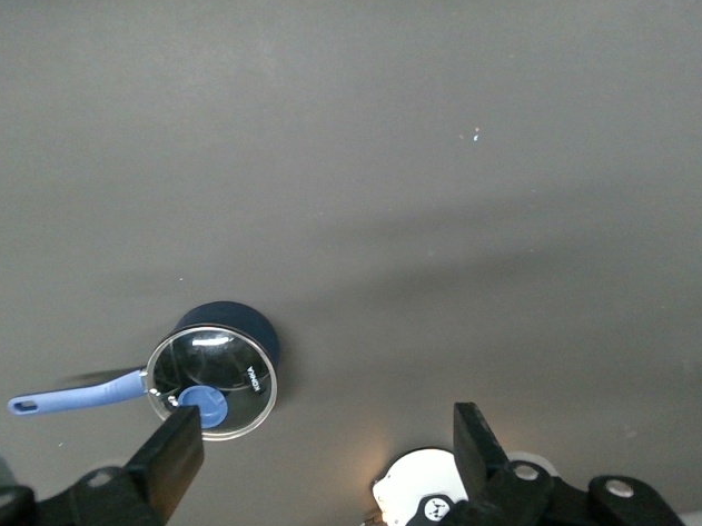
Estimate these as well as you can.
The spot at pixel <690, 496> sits 79.1 centimetres from the camera.
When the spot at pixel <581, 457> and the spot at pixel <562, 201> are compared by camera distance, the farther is the spot at pixel <581, 457>.
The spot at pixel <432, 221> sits 59.8 centimetres from the camera.
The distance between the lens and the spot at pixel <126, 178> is 56.5 centimetres.
